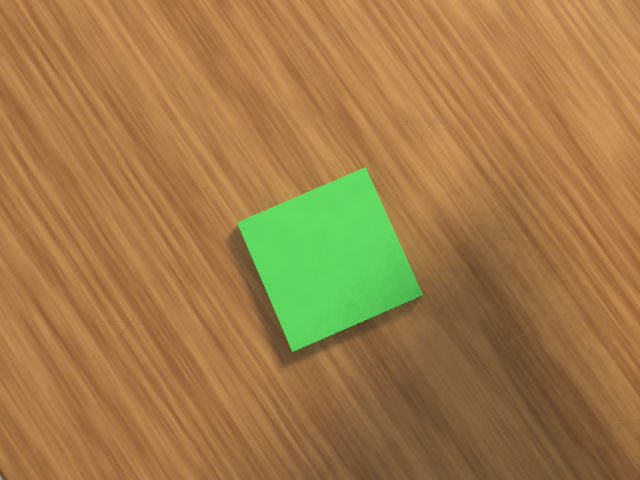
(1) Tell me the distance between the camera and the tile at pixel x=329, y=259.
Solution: 0.465 metres.
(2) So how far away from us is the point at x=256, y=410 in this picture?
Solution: 0.462 metres.
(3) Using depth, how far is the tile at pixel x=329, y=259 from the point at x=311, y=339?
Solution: 0.036 metres.
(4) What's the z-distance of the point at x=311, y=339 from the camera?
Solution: 0.460 metres.
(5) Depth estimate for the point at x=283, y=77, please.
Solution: 0.482 metres.
